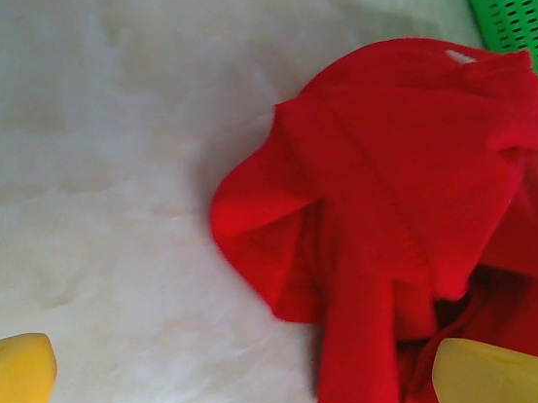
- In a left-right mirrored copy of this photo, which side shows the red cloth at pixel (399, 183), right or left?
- left
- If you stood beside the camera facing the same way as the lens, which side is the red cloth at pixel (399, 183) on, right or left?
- right
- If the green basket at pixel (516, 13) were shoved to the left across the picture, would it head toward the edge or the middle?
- the middle
